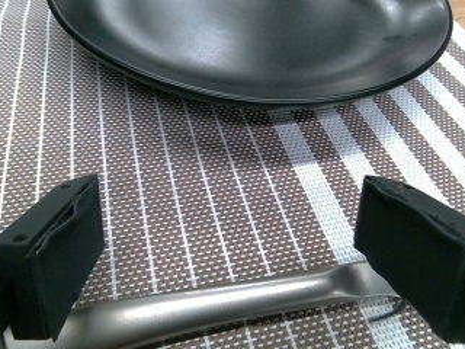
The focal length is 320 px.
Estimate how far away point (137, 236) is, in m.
0.111
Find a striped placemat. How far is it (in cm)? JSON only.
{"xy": [230, 182], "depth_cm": 12.6}
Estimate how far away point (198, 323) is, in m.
0.093
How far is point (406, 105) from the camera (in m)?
0.157
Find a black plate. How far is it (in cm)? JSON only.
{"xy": [273, 54], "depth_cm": 16.3}
